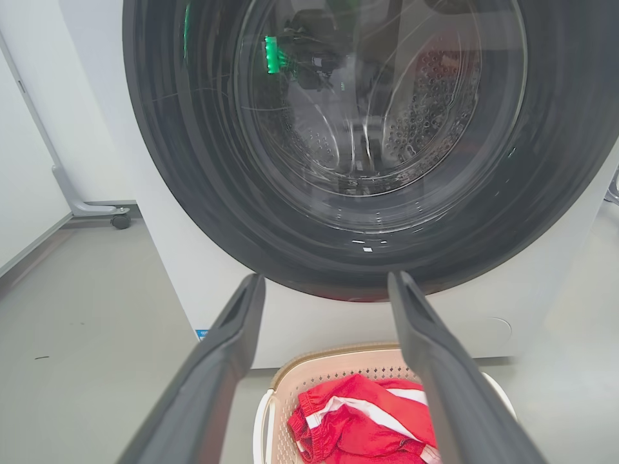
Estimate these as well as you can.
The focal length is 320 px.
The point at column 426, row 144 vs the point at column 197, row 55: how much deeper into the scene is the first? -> About 2.8 inches.
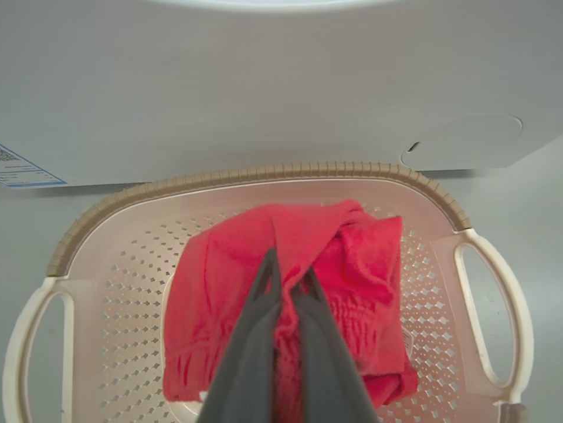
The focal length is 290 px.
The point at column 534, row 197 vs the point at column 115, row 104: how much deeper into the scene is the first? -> About 6.2 inches.
